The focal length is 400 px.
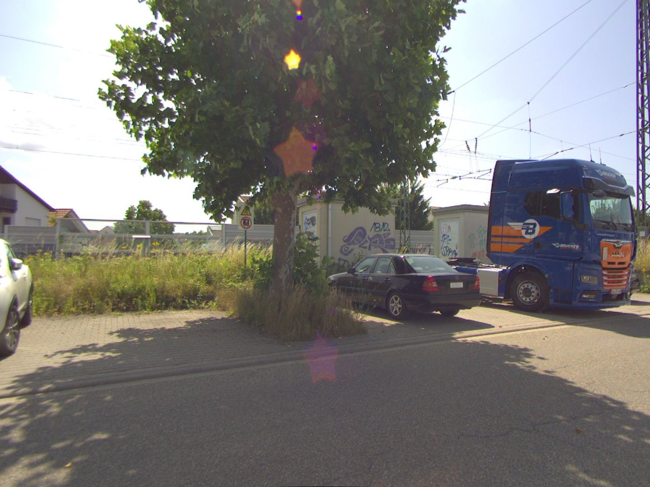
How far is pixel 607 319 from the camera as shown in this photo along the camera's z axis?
8.75 m

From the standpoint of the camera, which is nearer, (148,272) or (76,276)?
(76,276)

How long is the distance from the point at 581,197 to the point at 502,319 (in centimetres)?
338

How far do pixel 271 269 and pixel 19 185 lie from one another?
4479 cm

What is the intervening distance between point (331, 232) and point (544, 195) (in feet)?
20.3

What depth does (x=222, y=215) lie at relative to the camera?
926 centimetres

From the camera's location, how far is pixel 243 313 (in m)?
7.49

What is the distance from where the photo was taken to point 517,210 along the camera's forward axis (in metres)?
10.4

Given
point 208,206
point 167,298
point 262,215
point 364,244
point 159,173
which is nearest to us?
point 159,173

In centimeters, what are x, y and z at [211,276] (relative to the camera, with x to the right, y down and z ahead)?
(-306, 87, 1072)

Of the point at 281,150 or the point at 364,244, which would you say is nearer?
the point at 281,150

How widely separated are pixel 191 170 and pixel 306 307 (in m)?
3.49

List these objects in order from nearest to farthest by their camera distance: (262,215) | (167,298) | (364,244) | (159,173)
(159,173)
(167,298)
(364,244)
(262,215)

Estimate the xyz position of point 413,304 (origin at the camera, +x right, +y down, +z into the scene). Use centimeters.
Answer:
(178, 118, 809)

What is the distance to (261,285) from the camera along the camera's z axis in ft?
26.7

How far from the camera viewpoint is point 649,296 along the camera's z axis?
13.2 metres

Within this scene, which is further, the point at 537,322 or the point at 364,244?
the point at 364,244

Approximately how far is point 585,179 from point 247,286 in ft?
26.9

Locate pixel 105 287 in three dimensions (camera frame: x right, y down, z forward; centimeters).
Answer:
(-513, 100, 935)

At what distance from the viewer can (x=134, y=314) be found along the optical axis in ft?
27.6

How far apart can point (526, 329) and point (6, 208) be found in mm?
47406

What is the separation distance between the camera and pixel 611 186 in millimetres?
9715

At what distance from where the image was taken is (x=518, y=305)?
1037 centimetres
